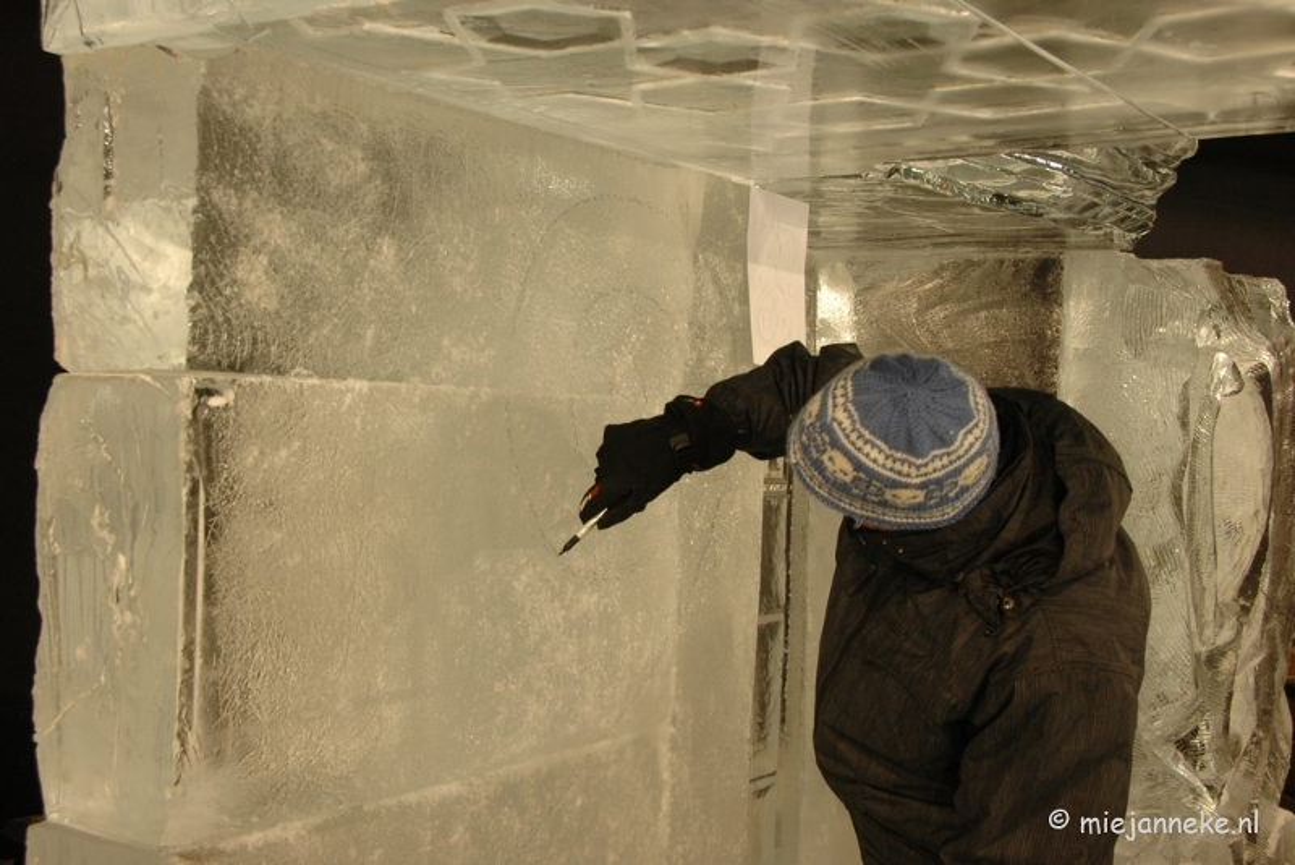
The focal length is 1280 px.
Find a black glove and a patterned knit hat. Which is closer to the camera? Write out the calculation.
Black glove: at (656, 457), depth ≈ 150.3 cm
Patterned knit hat: at (897, 443), depth ≈ 128.0 cm
Comparison: 128.0 < 150.3
Closer: patterned knit hat
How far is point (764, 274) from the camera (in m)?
1.854
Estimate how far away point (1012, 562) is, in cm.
138.6
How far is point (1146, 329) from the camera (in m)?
1.847
